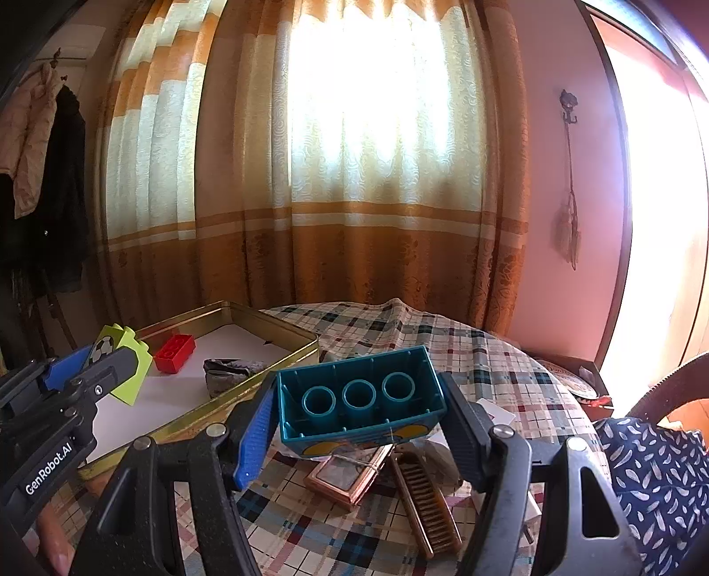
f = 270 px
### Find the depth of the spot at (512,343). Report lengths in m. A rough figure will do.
0.65 m

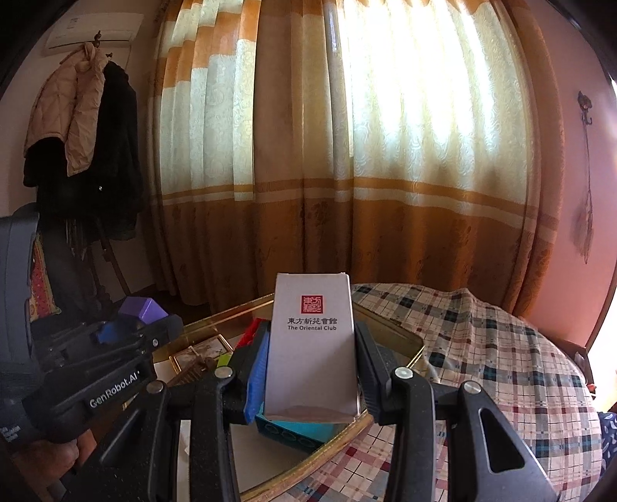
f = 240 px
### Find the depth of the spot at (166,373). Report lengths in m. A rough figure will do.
0.21 m

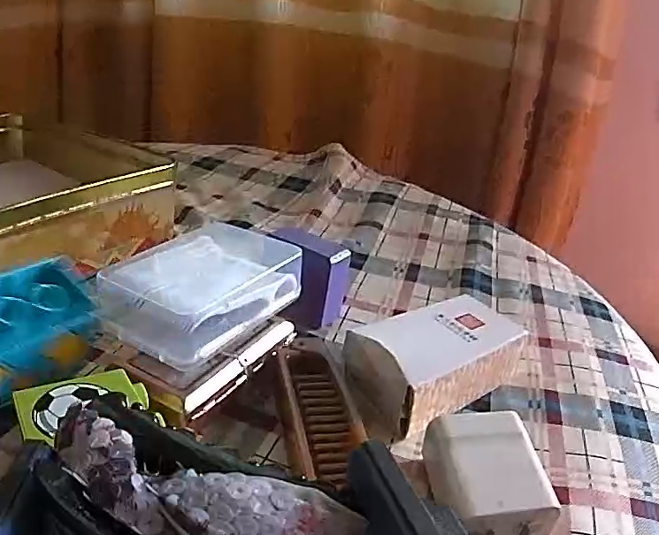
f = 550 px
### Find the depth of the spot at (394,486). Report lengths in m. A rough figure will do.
0.10 m

